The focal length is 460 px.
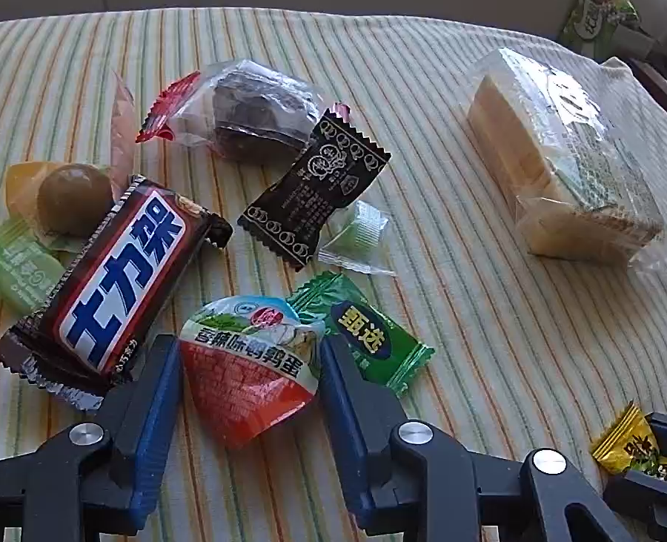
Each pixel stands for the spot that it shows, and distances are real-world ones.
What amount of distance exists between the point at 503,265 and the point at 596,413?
71 mm

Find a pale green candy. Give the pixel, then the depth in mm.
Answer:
(15, 265), 114 mm

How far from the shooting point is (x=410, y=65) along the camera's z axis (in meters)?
0.25

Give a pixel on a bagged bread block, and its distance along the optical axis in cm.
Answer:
(564, 168), 17.1 cm

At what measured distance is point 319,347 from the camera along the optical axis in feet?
0.39

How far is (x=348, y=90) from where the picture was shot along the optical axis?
0.22 meters

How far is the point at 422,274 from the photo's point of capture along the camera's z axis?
0.16 m

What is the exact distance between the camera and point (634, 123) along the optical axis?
1.027ft

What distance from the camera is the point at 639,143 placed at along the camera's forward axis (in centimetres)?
29.6

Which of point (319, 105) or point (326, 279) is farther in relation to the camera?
point (319, 105)

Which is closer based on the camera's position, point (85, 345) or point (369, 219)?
point (85, 345)

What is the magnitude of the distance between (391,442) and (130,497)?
0.05 m

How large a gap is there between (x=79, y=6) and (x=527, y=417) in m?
0.64

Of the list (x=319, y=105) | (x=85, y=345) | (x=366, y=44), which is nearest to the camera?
(x=85, y=345)

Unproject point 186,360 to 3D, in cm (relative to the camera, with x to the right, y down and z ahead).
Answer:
(-3.8, 2.4, 11.5)

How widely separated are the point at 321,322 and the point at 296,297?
0.042 feet

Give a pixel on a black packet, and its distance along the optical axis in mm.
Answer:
(316, 190), 149 mm

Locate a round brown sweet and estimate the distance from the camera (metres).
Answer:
[75, 198], 0.126 metres

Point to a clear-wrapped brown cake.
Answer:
(249,109)

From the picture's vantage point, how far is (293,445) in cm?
11.6

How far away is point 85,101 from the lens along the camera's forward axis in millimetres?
168

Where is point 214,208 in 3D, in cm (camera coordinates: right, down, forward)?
(-4.2, -2.2, 15.6)
